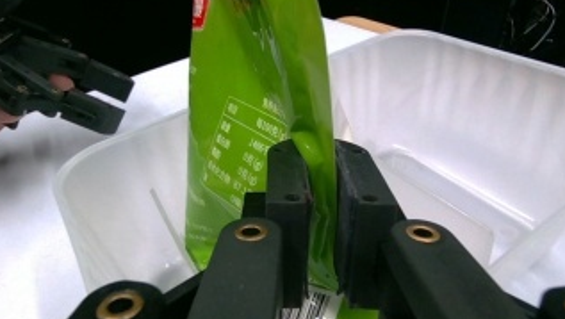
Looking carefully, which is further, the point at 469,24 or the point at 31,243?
the point at 469,24

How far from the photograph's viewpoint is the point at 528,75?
0.668ft

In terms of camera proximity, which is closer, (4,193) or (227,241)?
(227,241)

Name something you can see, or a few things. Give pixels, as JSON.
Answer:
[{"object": "green snack pouch", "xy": [261, 86]}]

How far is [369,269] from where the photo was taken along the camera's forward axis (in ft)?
0.261

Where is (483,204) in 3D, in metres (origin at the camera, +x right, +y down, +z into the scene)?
(0.130, 0.029, 0.250)

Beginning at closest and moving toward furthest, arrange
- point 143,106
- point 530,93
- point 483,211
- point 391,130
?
1. point 530,93
2. point 483,211
3. point 391,130
4. point 143,106

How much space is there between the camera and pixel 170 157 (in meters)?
0.214

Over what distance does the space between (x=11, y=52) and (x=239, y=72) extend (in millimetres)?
247

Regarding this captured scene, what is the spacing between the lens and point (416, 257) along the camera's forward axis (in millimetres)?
64

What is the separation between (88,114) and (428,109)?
9.43 inches

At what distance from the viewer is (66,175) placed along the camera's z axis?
0.171 m

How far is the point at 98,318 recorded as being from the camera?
0.179 ft

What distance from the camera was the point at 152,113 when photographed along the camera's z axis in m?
0.393

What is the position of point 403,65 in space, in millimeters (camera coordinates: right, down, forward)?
(82, -64, 261)

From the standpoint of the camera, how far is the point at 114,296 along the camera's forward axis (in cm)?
5.9

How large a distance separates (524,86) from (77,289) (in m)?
0.282

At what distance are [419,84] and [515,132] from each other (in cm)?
6.8
